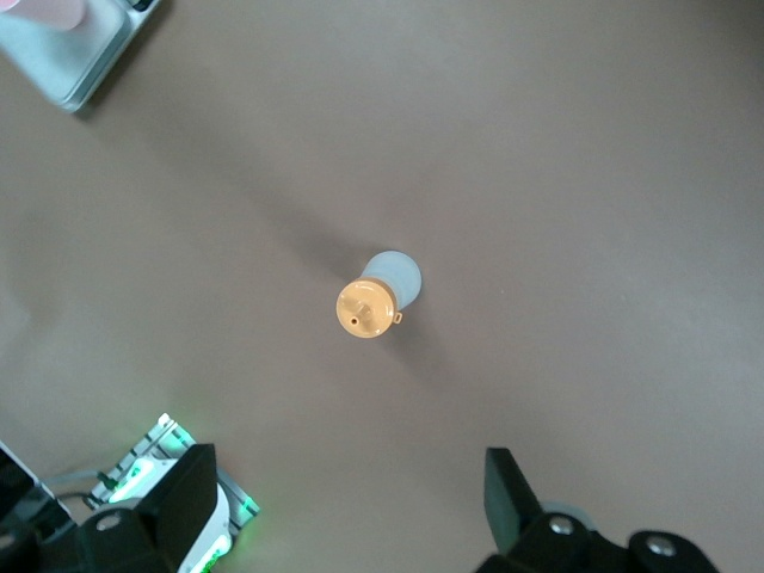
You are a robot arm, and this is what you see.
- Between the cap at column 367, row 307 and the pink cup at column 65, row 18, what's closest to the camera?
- the cap
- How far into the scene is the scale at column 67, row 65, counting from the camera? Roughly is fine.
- ~54 cm
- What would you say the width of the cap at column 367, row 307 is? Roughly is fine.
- ~6 cm
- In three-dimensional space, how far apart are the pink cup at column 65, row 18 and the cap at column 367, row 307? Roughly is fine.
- ~48 cm
